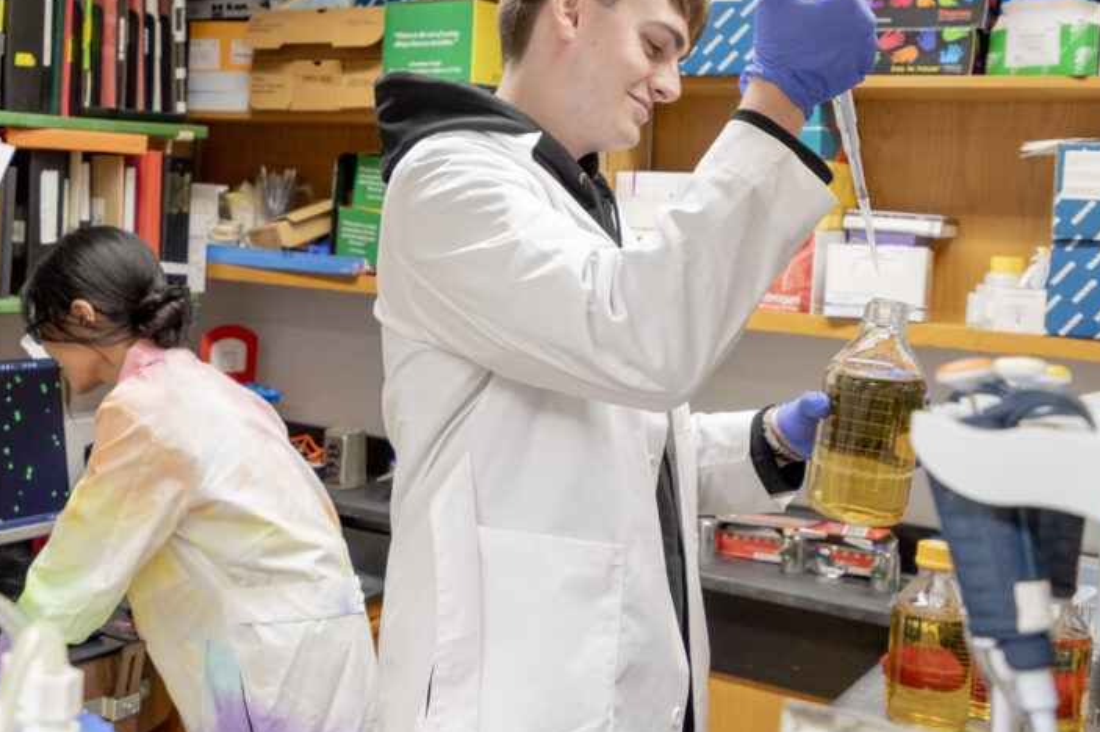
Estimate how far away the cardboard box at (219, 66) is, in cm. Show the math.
Edge pixels: (218, 20), (218, 113)
Actual size ≈ 22.6 cm
Size in the image = 113 - 20 = 93 px
Focal length ≈ 1390 px
Depth = focal length * actual size / size in the image = 1390 * 22.6 / 93 = 337.8 cm
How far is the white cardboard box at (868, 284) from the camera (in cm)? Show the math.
Edge pixels: (824, 284), (928, 284)
Actual size ≈ 19.7 cm
Size in the image = 928 - 824 = 104 px
Depth = focal length * actual size / size in the image = 1390 * 19.7 / 104 = 263.3 cm
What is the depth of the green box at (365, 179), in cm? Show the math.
Edge pixels: (372, 153), (365, 209)
Actual size ≈ 13.1 cm
Size in the image = sqrt((372 - 365)^2 + (209 - 153)^2) = 56 px
Depth = focal length * actual size / size in the image = 1390 * 13.1 / 56 = 325.2 cm
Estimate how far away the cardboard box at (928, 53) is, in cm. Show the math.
Edge pixels: (877, 50), (982, 50)
Actual size ≈ 19.0 cm
Size in the image = 982 - 877 = 105 px
Depth = focal length * actual size / size in the image = 1390 * 19.0 / 105 = 251.5 cm
